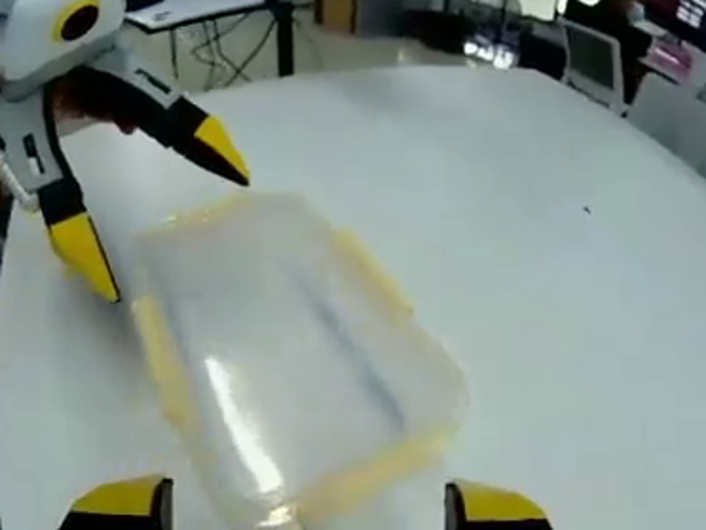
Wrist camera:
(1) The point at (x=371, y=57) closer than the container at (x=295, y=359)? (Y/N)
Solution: N
